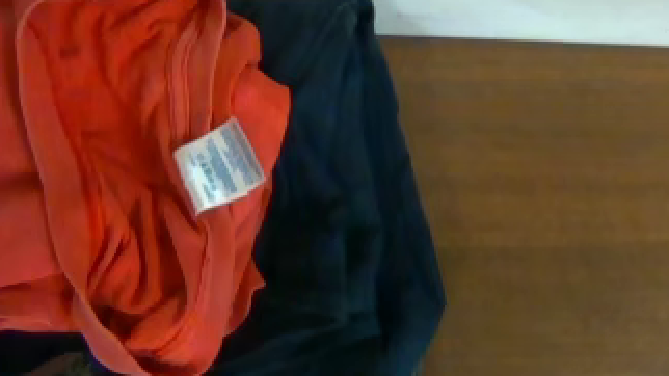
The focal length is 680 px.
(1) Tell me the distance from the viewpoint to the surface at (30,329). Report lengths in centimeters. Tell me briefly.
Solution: From where the picture was taken, the surface at (30,329) is about 32.4 cm away.
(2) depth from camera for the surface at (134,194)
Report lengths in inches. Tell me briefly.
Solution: The camera is separated from the surface at (134,194) by 12.7 in.
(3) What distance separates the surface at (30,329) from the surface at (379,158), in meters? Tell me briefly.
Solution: Measured in 3D, the distance from the surface at (30,329) to the surface at (379,158) is 0.186 m.
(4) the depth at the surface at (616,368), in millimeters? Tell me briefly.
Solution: In this image, the depth of the surface at (616,368) is roughly 408 mm.
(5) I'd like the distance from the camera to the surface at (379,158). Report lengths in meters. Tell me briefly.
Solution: The surface at (379,158) has a depth from the camera of 0.382 m.
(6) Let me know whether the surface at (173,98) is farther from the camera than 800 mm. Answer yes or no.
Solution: No
